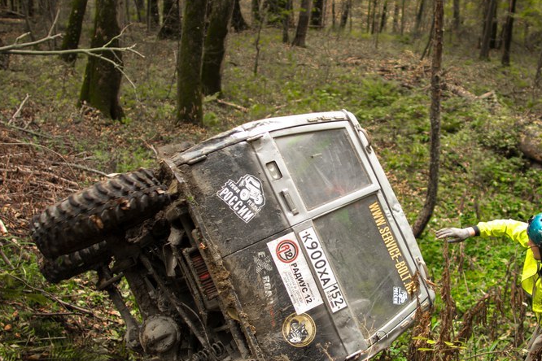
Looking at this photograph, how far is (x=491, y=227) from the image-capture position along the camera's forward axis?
5.16 meters

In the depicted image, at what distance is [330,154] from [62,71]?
38.0 feet

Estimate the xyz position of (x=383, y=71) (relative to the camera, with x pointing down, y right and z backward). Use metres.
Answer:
(-3.38, 3.50, -18.80)

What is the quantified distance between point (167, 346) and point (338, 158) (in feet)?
6.55

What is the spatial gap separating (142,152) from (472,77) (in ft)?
41.8

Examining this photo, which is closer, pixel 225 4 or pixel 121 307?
pixel 121 307

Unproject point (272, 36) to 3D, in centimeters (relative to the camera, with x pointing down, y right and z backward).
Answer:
(-562, 5, -2345)

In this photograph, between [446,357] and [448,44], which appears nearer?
[446,357]

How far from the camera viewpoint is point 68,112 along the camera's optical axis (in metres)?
11.2

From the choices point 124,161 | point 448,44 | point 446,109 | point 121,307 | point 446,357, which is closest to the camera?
point 446,357

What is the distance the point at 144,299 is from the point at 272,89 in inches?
438

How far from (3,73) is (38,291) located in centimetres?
974

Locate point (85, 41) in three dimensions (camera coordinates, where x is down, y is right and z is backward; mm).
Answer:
(-4201, -5589, -18147)

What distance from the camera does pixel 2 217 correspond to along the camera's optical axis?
6758 mm

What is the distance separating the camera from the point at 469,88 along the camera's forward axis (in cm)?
1748

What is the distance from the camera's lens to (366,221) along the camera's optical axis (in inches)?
194

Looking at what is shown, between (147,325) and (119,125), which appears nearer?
(147,325)

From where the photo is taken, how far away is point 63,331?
5583mm

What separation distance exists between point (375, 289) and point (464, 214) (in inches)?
214

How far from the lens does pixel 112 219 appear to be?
4.43 meters

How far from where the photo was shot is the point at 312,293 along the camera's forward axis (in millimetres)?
4396

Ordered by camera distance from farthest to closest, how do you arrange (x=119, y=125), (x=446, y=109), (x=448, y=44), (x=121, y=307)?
(x=448, y=44) > (x=446, y=109) > (x=119, y=125) > (x=121, y=307)

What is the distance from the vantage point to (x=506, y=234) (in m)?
5.22
